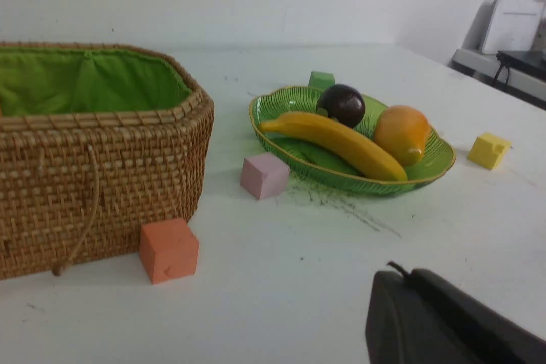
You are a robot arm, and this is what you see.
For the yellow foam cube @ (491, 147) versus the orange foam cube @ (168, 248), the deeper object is the yellow foam cube.
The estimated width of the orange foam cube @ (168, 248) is 0.048m.
